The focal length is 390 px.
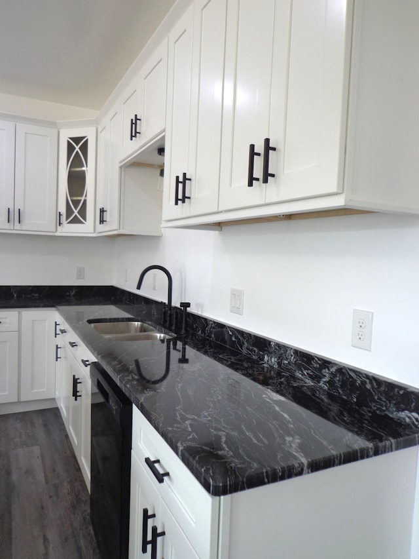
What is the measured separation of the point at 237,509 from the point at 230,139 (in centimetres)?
104

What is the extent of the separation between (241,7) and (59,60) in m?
2.02

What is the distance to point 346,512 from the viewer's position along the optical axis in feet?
2.97

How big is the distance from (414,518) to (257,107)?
3.87 ft

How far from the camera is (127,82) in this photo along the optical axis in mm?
2402

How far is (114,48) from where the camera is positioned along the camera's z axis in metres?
2.59

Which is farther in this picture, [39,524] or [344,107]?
[39,524]

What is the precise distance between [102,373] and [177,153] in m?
0.96

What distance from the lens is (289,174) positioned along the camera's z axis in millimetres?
1006

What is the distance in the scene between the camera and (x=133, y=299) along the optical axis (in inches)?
129

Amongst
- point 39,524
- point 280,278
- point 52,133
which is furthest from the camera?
point 52,133

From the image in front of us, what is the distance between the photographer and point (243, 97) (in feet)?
4.01

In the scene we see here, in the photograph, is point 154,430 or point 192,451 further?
point 154,430

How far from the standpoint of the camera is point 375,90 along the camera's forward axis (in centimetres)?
90

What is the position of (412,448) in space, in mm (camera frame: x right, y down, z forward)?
(504, 419, 979)

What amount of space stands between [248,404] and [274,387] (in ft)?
0.60

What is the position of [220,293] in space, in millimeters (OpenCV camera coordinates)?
(53, 68, 1941)

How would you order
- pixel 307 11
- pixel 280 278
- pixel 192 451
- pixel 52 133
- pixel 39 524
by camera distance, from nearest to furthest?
pixel 192 451
pixel 307 11
pixel 280 278
pixel 39 524
pixel 52 133

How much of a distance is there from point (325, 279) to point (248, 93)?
2.07 ft

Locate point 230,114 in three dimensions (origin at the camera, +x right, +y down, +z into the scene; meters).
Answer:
(0.07, -0.54, 1.29)

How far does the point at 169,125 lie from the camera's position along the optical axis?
1.78 metres

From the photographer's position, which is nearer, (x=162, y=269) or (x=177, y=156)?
(x=177, y=156)

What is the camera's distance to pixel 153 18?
2.26 m
